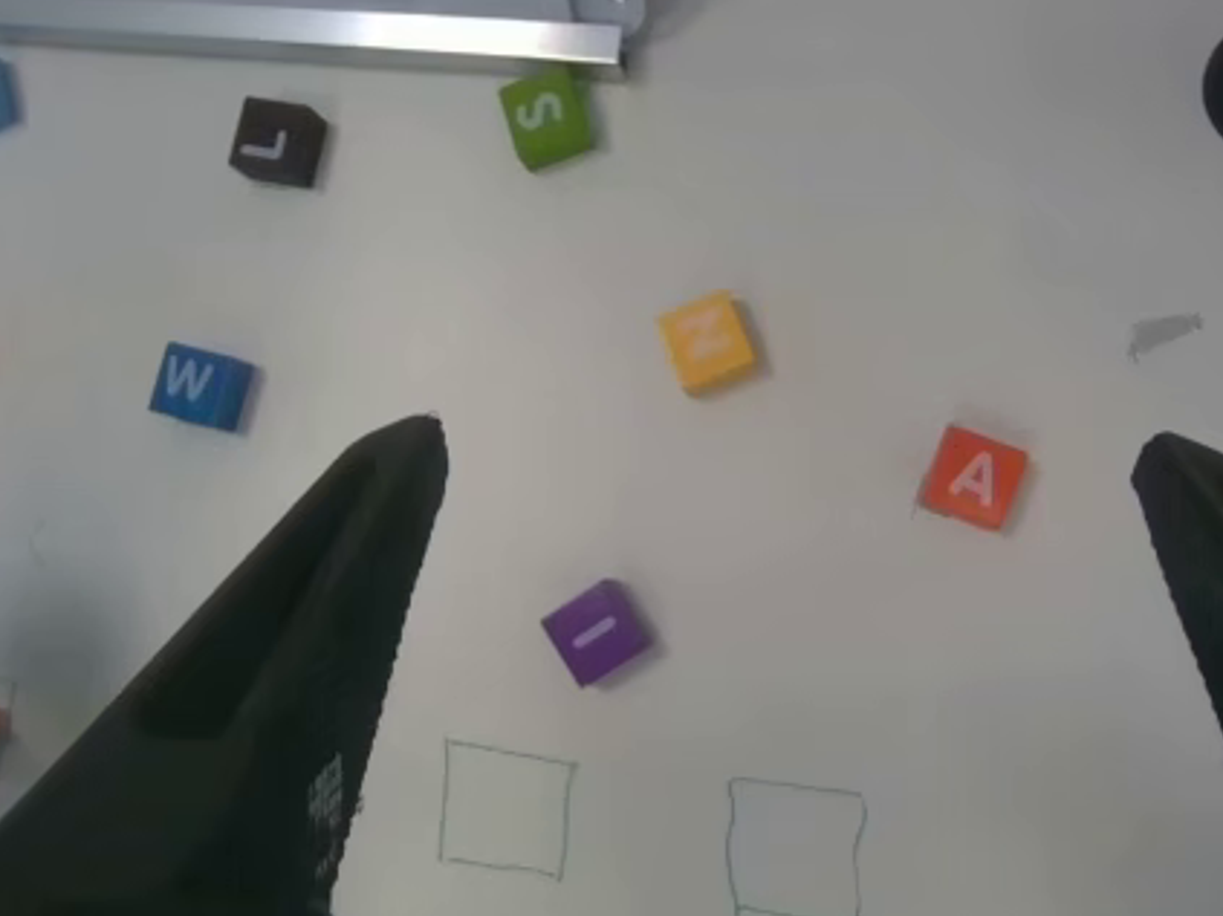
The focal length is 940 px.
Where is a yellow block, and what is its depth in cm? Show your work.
Pixel: (706, 336)
Opposite edges: (693, 303), (722, 382)
Apparent span = √((722 - 693)² + (382 - 303)²) = 84 px
True span ≈ 3.2 cm
Depth = focal length × true span / apparent span = 940 × 3.2 / 84 = 35.8 cm
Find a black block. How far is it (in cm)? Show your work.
Pixel: (276, 154)
Opposite edges: (238, 133), (320, 153)
Apparent span = √((320 - 238)² + (153 - 133)²) = 84 px
True span ≈ 3.2 cm
Depth = focal length × true span / apparent span = 940 × 3.2 / 84 = 35.8 cm
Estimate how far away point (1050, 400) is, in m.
0.348
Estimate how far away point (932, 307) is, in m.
0.356
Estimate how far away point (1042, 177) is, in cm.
35.6
